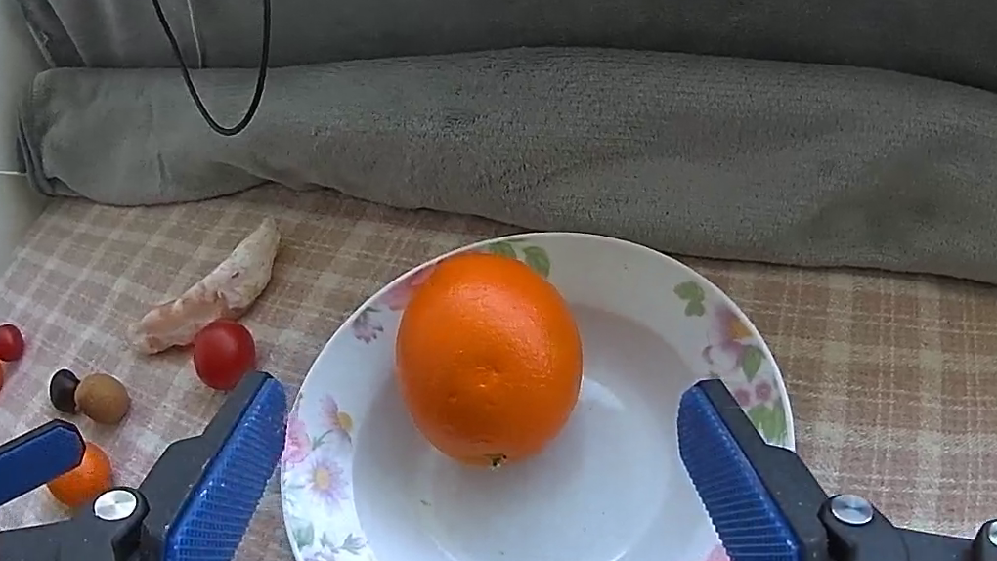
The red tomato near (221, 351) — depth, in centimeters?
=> 25.8 cm.
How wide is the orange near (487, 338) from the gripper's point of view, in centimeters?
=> 6.2 cm.
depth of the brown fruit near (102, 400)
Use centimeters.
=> 25.6 cm.
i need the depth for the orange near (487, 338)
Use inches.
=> 7.3 in.
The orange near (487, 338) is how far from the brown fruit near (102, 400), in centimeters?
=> 21.5 cm.
